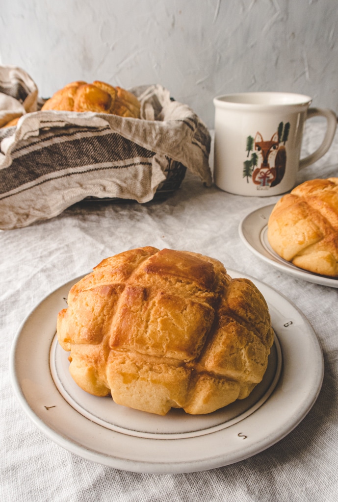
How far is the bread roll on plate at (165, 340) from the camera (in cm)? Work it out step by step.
Opposite edges: (57, 331), (272, 331)
True span: about 10.7 cm
Span in pixels = 272 - 57 = 215 px
Focal length: about 550 px
Distance from the camera = focal length * true span / span in pixels = 550 * 10.7 / 215 = 27.4 cm
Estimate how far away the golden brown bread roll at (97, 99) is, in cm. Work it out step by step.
Opposite edges: (44, 102), (140, 111)
True span: about 9.3 cm
Span in pixels = sqrt((140 - 44)^2 + (111 - 102)^2) = 96 px
Distance from the camera = focal length * true span / span in pixels = 550 * 9.3 / 96 = 53.3 cm
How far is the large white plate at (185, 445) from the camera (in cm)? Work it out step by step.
Opposite edges: (11, 374), (323, 374)
True span: about 14.5 cm
Span in pixels = 323 - 11 = 312 px
Distance from the camera = focal length * true span / span in pixels = 550 * 14.5 / 312 = 25.6 cm
